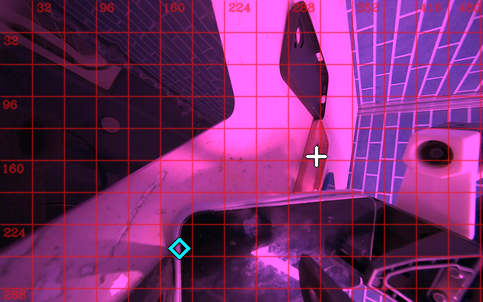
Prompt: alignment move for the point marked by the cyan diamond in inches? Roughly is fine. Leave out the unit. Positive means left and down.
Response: (1, 0)

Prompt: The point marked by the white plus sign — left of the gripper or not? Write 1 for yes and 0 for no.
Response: 0

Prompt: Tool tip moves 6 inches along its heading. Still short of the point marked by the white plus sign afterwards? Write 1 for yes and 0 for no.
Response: 1

